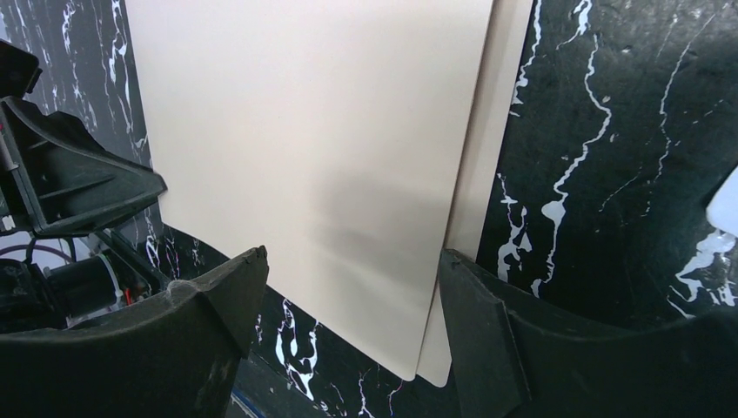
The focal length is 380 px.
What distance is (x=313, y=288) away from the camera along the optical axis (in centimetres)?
21.6

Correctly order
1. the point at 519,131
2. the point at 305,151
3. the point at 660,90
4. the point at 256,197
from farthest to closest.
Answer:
the point at 256,197 → the point at 305,151 → the point at 519,131 → the point at 660,90

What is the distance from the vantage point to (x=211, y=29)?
0.21 metres

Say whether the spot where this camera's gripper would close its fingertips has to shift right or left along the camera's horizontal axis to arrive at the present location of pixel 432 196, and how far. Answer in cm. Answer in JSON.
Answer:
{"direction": "right", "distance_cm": 3.3}

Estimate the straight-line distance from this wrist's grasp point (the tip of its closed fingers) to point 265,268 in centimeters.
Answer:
3.5

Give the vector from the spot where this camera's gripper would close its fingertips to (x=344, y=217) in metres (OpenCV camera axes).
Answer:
(-0.005, -0.015, 0.035)

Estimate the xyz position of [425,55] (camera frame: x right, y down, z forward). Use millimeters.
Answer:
(20, -56, 135)

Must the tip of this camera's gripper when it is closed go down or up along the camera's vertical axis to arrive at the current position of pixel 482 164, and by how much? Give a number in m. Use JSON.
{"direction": "up", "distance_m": 0.035}

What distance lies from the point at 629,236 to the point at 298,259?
161 millimetres

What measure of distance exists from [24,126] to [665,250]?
373mm

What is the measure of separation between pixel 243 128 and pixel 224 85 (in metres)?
0.03

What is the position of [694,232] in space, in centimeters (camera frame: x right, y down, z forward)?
(8.8, 0.5, 10.1)

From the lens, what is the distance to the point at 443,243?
15.3 cm

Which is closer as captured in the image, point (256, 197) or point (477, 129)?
point (477, 129)

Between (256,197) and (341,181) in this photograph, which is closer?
(341,181)

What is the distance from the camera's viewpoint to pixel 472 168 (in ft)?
0.44

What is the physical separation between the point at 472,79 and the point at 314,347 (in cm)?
18.1

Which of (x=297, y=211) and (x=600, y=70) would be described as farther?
(x=297, y=211)

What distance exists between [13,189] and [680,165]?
0.37m

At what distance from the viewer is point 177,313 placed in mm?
81

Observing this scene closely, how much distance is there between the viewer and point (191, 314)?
8.5 centimetres

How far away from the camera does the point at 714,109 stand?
0.09 m

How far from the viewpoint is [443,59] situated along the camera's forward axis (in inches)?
5.15

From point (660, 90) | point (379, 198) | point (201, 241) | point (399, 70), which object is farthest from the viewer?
point (201, 241)

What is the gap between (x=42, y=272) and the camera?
1.442 feet

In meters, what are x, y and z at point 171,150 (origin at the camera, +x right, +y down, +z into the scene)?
(-0.152, -0.048, 0.286)

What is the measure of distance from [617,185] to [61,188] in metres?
0.34
